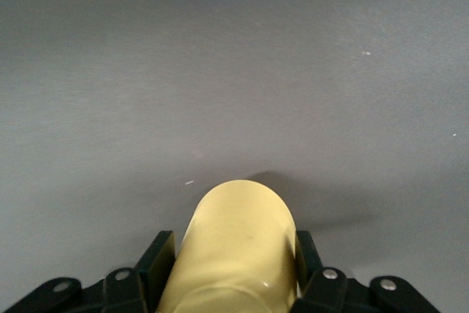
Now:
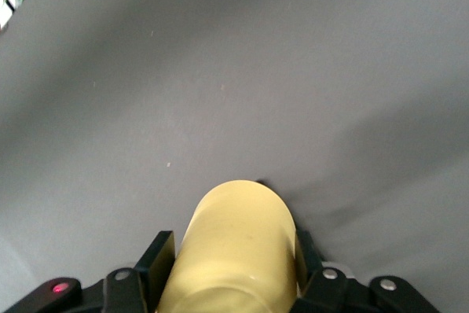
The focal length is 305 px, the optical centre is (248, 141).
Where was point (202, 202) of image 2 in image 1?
moved
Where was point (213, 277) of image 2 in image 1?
moved
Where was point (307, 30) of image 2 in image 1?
[27, 163]
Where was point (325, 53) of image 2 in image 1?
[43, 201]
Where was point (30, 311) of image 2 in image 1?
on the gripper
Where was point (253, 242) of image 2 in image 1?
moved
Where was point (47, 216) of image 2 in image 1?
out of view
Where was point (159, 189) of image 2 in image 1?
out of view
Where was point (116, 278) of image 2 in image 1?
on the gripper
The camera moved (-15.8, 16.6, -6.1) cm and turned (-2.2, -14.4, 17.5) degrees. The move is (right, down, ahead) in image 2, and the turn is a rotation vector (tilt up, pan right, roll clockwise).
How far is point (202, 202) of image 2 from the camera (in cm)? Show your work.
Same point in image 1: it moved, so can't triangulate
Depth ≈ 18.1 cm
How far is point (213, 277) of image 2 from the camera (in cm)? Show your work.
Same point in image 1: it moved, so can't triangulate
Depth ≈ 10.7 cm
